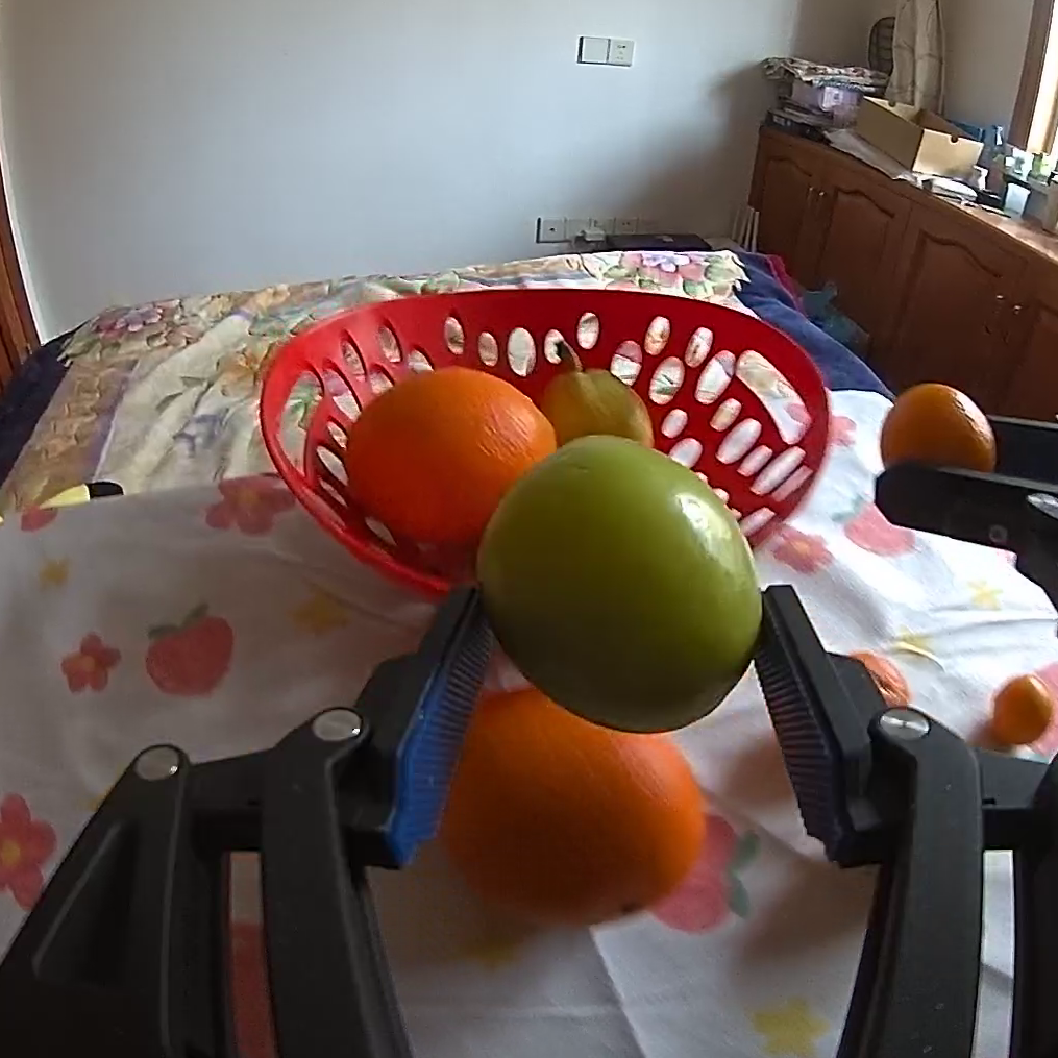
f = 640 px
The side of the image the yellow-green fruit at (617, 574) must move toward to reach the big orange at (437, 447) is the left.
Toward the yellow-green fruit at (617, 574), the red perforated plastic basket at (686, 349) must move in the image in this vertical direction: down.
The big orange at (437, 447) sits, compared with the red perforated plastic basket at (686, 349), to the left in the photo.
